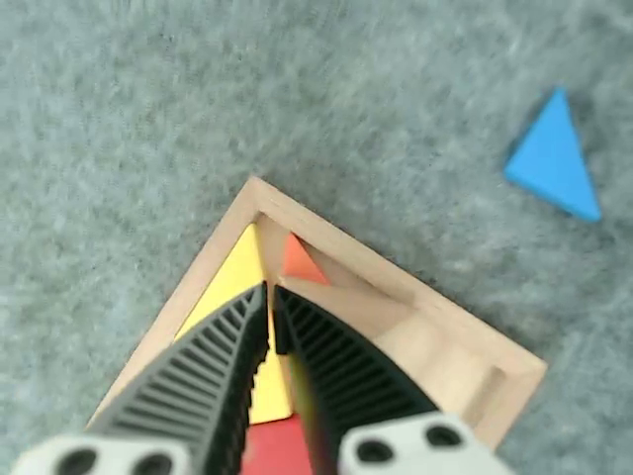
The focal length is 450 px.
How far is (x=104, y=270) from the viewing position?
6.52 inches

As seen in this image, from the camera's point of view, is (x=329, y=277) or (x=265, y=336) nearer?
(x=265, y=336)

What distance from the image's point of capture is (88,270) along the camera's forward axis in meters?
0.166

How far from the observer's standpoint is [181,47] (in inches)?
6.56

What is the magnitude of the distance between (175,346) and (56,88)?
5.01 inches

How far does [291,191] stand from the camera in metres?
0.159

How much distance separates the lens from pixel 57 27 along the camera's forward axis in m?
0.172

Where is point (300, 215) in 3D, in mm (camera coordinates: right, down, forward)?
(-2, -6, 151)

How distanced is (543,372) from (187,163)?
5.41 inches

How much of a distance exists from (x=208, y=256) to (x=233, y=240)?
0.010 m

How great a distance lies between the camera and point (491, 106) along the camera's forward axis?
153mm

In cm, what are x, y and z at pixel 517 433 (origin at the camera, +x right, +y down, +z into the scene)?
(6.8, 6.4, 14.5)

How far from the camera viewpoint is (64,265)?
167 mm

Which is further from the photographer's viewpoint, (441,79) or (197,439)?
(441,79)

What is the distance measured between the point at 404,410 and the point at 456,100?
111 mm

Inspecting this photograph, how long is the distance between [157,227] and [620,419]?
0.548 feet

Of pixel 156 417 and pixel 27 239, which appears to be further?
pixel 27 239

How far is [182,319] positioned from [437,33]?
13.2 centimetres

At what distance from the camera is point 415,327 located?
5.78 inches

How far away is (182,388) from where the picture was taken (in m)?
0.086

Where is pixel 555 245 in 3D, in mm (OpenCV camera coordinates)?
(79, 4, 144)

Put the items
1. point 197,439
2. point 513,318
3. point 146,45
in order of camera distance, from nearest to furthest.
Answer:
point 197,439
point 513,318
point 146,45

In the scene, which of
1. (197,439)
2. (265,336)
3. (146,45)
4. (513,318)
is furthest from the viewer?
(146,45)
